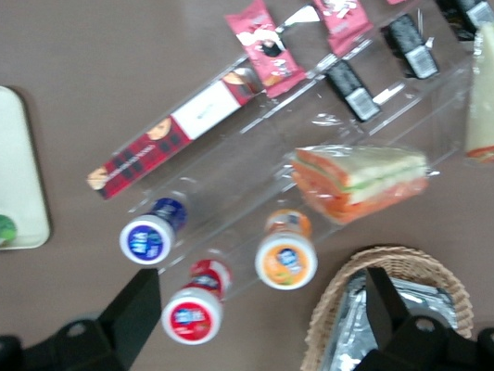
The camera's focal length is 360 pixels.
- the sandwich at pixel column 345, row 181 lateral side vs the fingertips: right
- the sandwich at pixel column 345, row 181 ahead of fingertips along the tool axis (cm): 14.0
- the sandwich at pixel column 345, row 181 above/below tool axis (wrist cam) (cm; positive means up): +0.9
